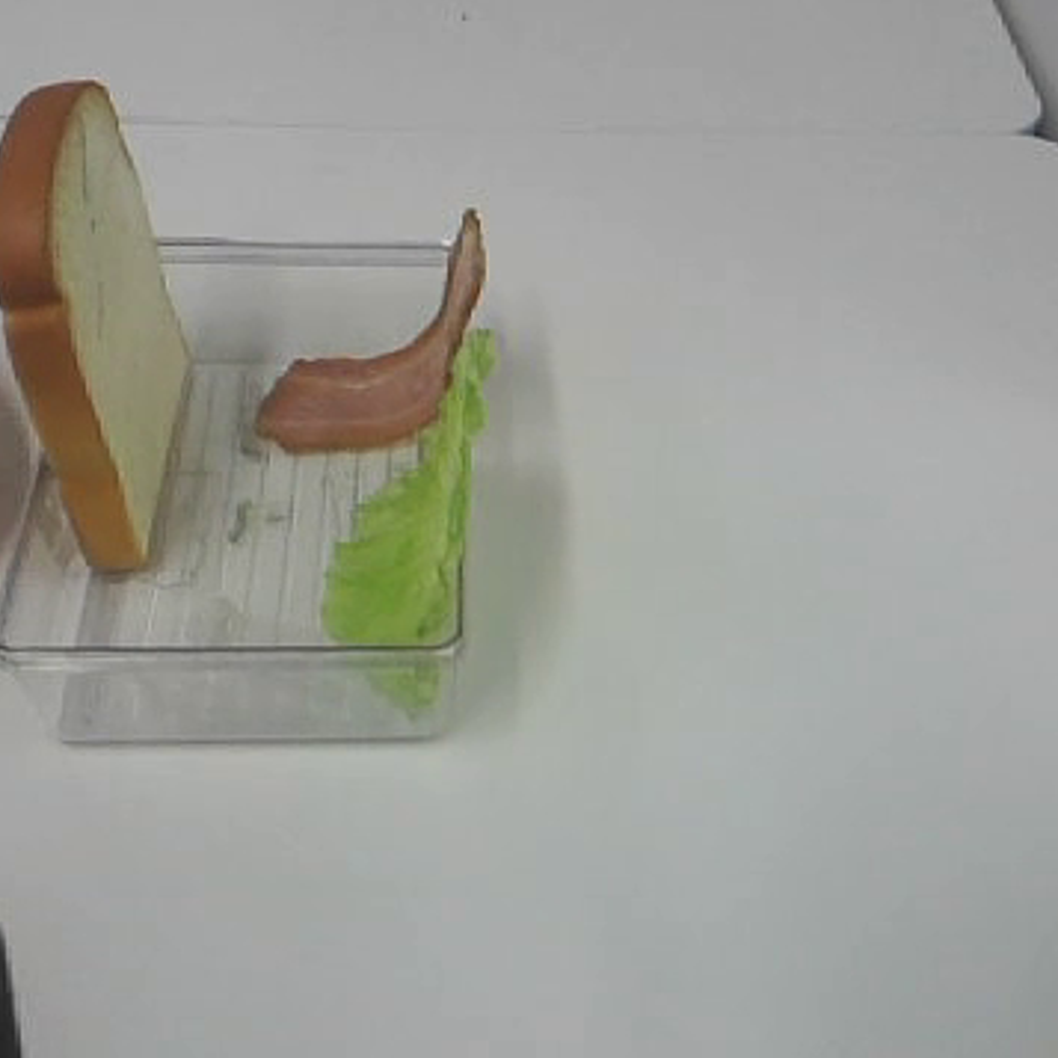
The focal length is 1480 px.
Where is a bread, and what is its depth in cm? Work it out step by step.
Position in the image: (99, 348)
Endpoints: (26, 98), (150, 534)
Apparent size = √((150 - 26)² + (534 - 98)²) = 453 px
Real size ≈ 13.7 cm
Distance from the camera = focal length × real size / apparent size = 1480 × 13.7 / 453 = 44.8 cm
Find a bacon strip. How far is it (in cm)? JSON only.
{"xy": [374, 401], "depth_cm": 53.4}
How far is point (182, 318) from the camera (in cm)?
54.8
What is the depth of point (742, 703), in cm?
46.3
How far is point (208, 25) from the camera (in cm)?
70.3
